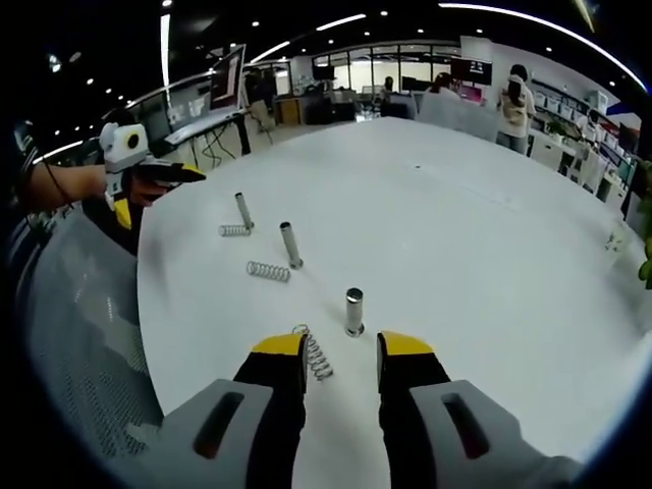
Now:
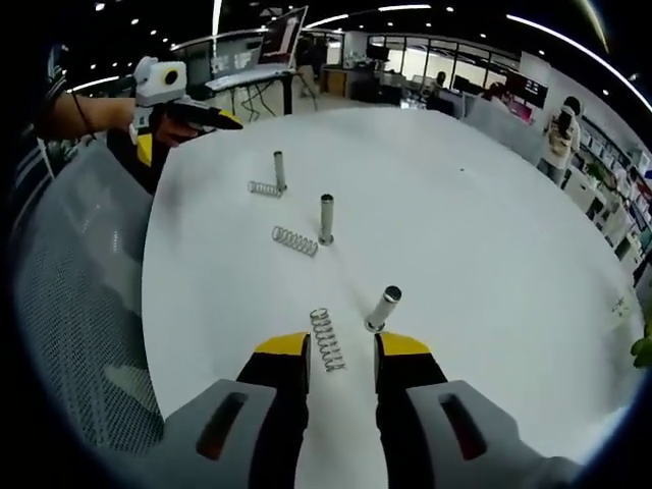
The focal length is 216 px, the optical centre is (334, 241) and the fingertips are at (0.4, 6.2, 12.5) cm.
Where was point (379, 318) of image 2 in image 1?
[355, 323]
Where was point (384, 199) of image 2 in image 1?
[345, 214]
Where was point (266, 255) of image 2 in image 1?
[244, 290]
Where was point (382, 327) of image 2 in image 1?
[362, 330]
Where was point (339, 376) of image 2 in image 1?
[330, 383]
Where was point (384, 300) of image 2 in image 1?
[348, 302]
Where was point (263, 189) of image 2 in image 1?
[233, 231]
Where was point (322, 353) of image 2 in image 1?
[310, 364]
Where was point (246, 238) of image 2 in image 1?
[225, 278]
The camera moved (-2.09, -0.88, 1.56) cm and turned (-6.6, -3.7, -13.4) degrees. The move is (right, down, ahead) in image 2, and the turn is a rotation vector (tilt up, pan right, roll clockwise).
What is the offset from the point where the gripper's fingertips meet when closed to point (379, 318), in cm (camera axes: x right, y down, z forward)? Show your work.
In image 1: (355, 323)
Lens distortion: too large to triangulate
Depth ≈ 15.2 cm
Right of the camera ≈ 3.3 cm
Down from the camera ≈ 5.7 cm
Offset = (right, down, depth) - fingertips = (3.3, 5.7, 15.2) - (0.4, 6.2, 12.5) = (2.9, -0.5, 2.7) cm
Between the fingers? no
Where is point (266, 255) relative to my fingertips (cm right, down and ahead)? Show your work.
In image 1: (244, 290)
Lens distortion: too large to triangulate
Depth ≈ 21.7 cm
Right of the camera ≈ -7.1 cm
Down from the camera ≈ 1.4 cm
Offset = (right, down, depth) - fingertips = (-7.1, 1.4, 21.7) - (0.4, 6.2, 12.5) = (-7.5, -4.8, 9.2) cm
Between the fingers? no
